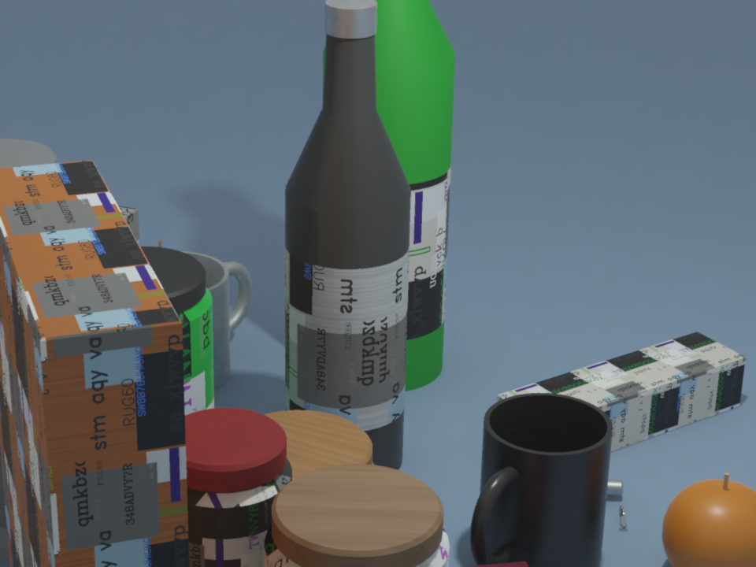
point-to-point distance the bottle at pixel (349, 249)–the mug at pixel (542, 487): 18 centimetres.
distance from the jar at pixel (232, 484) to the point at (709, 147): 98 centimetres.
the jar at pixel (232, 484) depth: 79 centimetres.
